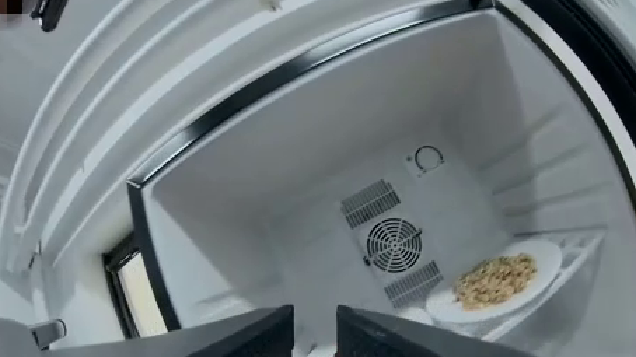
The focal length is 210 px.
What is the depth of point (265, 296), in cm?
24.6
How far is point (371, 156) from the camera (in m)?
0.325
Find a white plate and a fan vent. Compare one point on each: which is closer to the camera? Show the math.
White plate: pixel (444, 305), depth ≈ 20.5 cm
Fan vent: pixel (394, 241), depth ≈ 30.5 cm
Comparison: 20.5 < 30.5
Closer: white plate
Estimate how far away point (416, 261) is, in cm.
29.6
